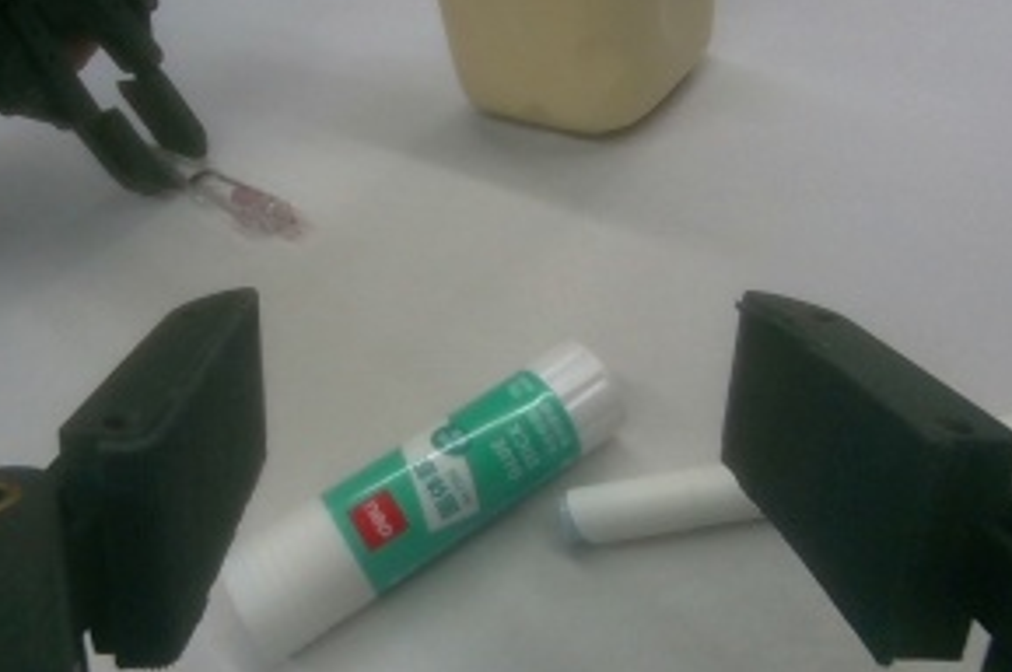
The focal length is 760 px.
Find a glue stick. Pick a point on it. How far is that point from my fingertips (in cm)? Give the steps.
Where the fingertips would meet: at (485, 345), depth ≈ 11.2 cm
Glue stick: at (362, 537), depth ≈ 16.0 cm
Ahead = object depth - fingertip depth = 16.0 - 11.2 = 4.8 cm
Right of the fingertips ≈ -2.2 cm
Down from the fingertips ≈ 4.4 cm
Straight-line distance = sqrt(ahead^2 + right^2 + down^2) = sqrt(4.8^2 + (-2.2)^2 + 4.4^2) = 6.9 cm
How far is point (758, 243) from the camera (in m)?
0.23
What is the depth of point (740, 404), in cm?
9.8
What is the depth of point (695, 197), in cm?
24.8
